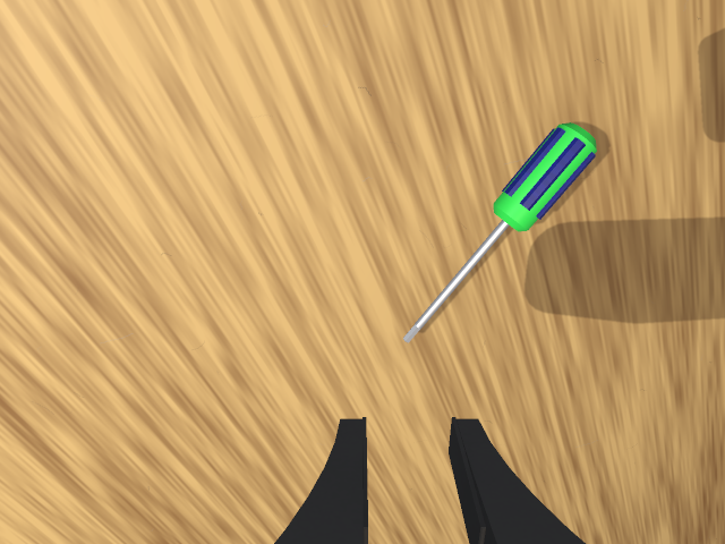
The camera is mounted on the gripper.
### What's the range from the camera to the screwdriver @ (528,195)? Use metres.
~0.206 m

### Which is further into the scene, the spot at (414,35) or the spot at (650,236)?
the spot at (650,236)

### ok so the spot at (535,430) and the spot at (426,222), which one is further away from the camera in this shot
the spot at (535,430)

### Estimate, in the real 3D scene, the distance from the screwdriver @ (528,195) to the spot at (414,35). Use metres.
~0.082 m

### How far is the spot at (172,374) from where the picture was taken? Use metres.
~0.239 m

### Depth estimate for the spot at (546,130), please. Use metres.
~0.215 m

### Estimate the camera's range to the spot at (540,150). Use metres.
~0.206 m

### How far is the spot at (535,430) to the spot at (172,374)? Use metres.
~0.221 m

